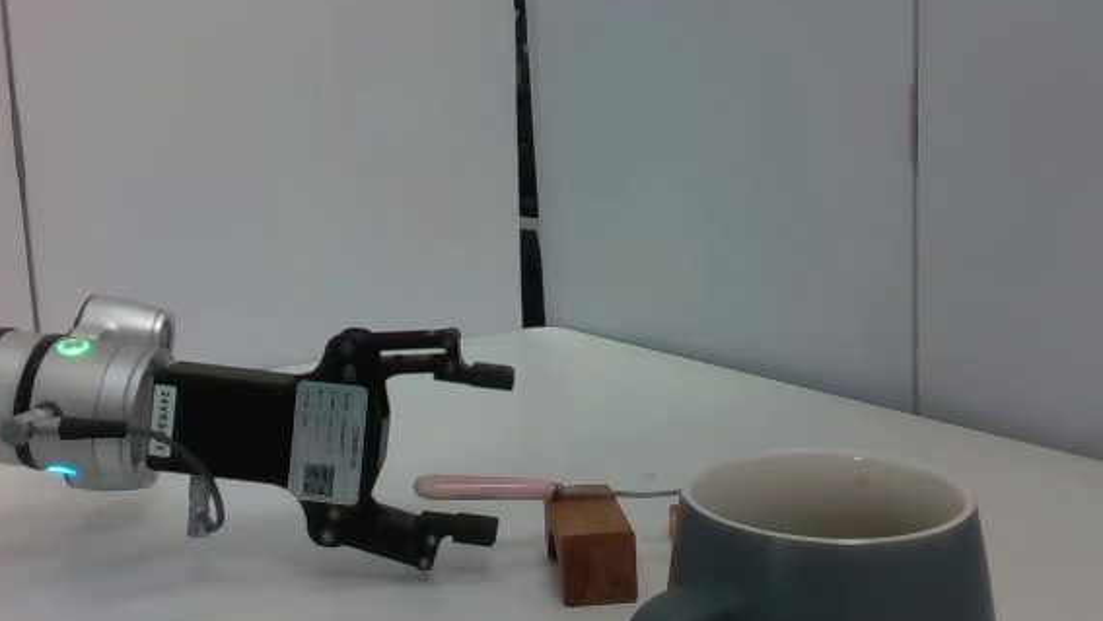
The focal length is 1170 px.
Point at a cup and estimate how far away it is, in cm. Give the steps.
Location: (823, 610)
Endpoints: (658, 594), (991, 594)
Span in the image = 991 - 658 = 333 px
True span ~ 8.6 cm
Distance = focal length * true span / span in the image = 1170 * 8.6 / 333 = 30.2 cm
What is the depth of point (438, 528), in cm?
50.9
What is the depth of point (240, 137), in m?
0.93
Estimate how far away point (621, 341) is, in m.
1.01
